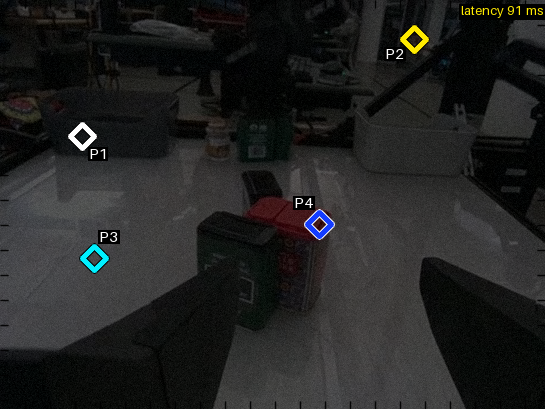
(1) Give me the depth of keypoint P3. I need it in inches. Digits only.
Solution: 14.8
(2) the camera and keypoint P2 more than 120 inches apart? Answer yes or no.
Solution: Yes
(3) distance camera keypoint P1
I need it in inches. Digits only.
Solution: 23.7
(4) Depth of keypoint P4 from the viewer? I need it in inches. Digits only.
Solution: 11.2
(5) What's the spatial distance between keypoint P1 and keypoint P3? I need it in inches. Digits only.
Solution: 12.0
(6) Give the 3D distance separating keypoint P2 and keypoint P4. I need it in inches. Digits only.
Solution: 163.4
